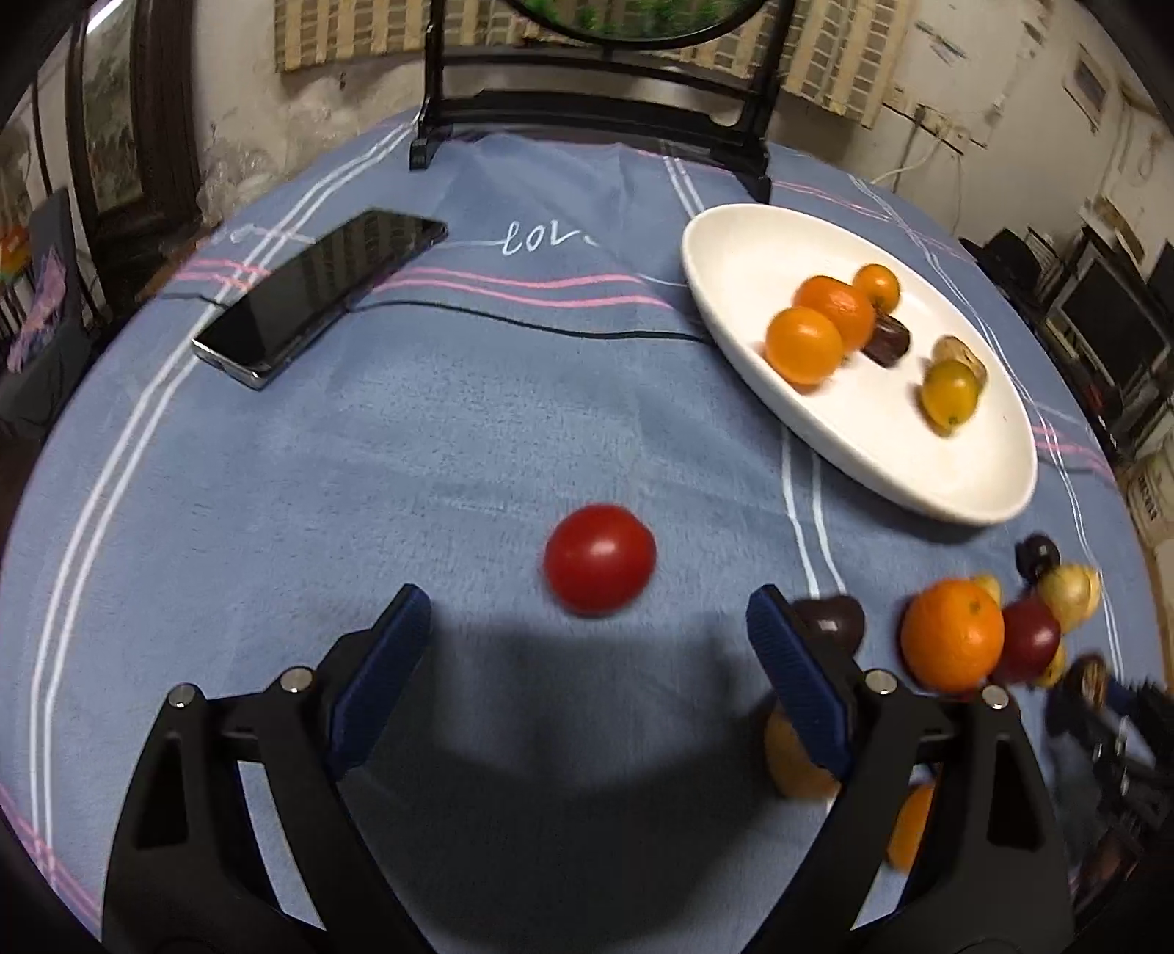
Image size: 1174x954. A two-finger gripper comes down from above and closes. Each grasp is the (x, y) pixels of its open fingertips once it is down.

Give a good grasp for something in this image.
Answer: [[514, 536], [676, 603]]

